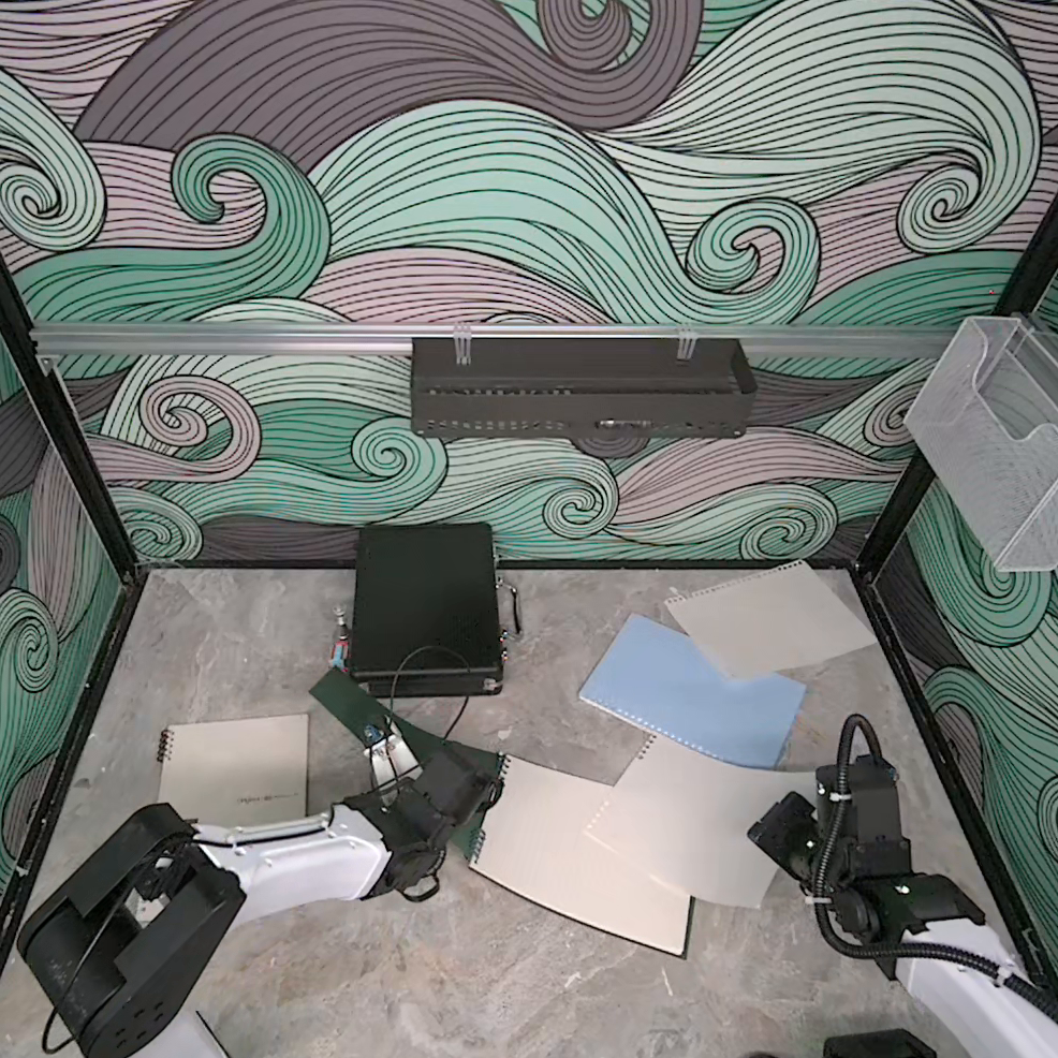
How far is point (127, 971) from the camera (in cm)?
44.9
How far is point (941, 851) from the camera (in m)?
0.94
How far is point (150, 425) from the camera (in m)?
1.10
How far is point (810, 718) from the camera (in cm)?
105.5
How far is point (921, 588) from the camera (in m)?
1.16
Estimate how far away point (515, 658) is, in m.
1.12
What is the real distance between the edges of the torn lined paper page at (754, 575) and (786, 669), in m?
0.18
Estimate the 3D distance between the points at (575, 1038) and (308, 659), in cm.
59.8
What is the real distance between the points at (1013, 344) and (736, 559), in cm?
46.6
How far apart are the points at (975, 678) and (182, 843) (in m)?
1.01
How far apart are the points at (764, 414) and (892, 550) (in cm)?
34.6
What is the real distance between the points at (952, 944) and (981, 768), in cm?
57.4
